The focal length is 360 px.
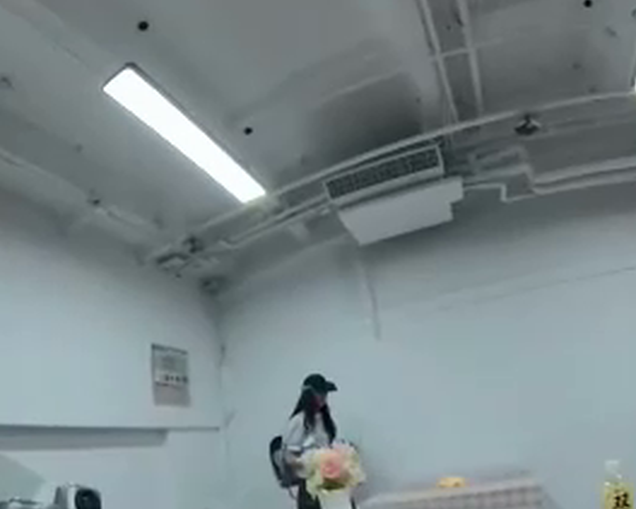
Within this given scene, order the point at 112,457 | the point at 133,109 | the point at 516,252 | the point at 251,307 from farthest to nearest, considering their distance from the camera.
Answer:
the point at 251,307
the point at 516,252
the point at 112,457
the point at 133,109

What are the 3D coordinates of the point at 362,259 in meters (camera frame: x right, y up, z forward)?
(0.408, -0.037, 3.446)

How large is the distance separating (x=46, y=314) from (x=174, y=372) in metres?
1.22

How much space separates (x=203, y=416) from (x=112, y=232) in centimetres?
182.3

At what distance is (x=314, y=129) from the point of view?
2934 mm

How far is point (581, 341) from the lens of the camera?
2.34 m

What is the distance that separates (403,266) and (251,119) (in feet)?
5.55

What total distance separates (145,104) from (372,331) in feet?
7.59

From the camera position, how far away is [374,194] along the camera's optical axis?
2833 millimetres

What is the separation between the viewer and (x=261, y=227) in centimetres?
329.1

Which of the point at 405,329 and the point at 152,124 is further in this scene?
the point at 405,329

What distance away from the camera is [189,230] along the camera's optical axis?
3.06 m

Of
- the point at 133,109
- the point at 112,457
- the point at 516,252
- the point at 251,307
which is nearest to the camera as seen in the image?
the point at 133,109

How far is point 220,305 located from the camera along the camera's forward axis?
3982 millimetres

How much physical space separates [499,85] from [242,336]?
10.427ft

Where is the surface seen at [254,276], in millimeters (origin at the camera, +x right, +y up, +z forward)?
(-670, -213, 3914)

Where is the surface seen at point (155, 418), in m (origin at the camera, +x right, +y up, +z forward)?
(-1.379, -1.247, 2.679)

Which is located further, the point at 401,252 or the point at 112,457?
the point at 401,252

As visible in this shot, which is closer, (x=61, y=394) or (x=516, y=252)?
(x=61, y=394)

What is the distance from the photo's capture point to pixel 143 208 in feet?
9.92

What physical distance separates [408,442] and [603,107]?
3136mm

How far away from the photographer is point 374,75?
2516 millimetres

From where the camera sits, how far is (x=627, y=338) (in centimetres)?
219.7
